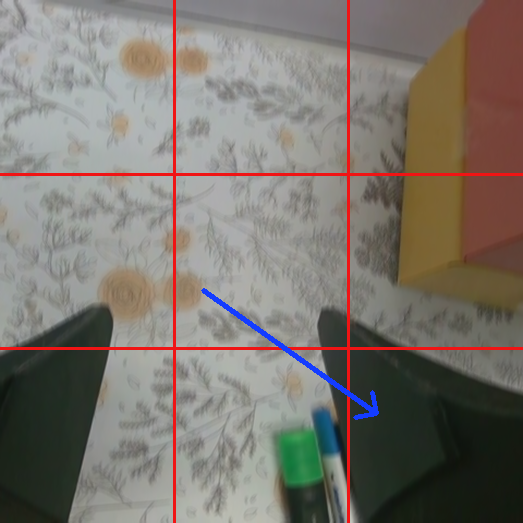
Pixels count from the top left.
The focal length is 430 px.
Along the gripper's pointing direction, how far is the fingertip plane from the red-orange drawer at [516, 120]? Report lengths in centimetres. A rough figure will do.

15 cm

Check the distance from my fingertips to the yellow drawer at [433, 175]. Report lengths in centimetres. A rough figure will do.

26 cm

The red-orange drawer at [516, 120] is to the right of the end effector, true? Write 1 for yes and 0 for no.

1

